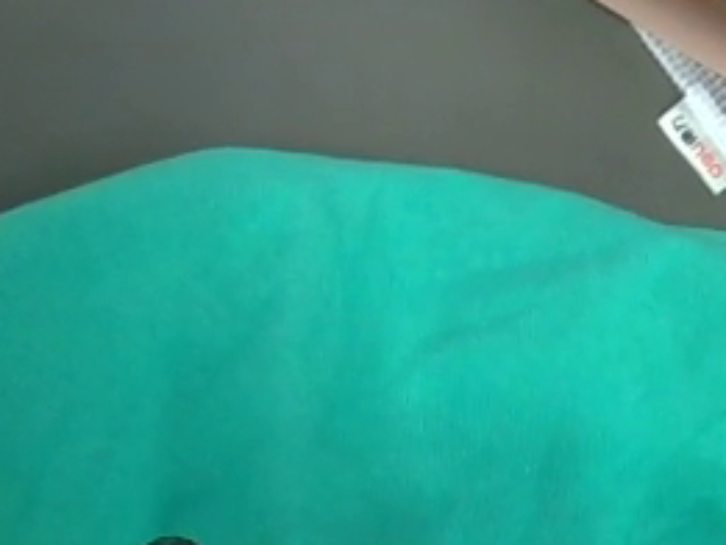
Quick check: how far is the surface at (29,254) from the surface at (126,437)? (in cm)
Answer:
3.8
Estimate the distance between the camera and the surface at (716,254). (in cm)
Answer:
24.6
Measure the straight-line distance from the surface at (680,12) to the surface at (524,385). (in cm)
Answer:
12.7
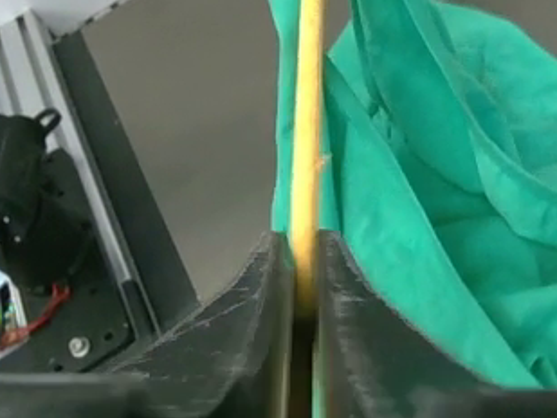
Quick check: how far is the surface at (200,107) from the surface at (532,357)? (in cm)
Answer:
34.6
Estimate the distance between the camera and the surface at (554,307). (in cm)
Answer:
34.5
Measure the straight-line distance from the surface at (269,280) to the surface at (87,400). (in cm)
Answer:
7.7
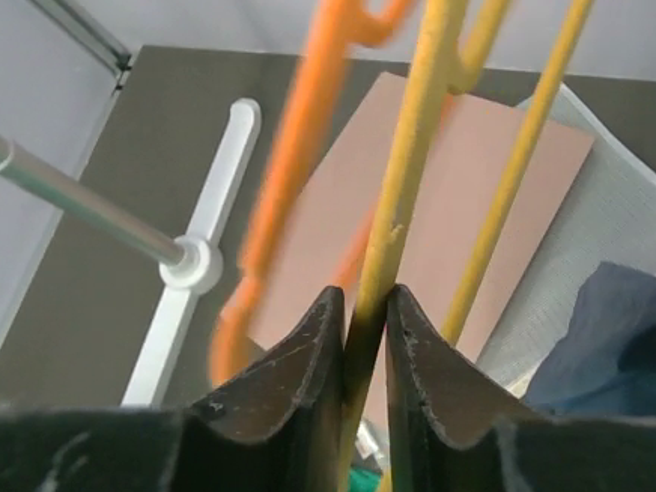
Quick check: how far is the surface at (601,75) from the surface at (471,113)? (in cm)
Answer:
13.0
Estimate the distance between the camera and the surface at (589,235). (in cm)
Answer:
47.8
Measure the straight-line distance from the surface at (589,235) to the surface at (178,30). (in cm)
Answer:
52.6
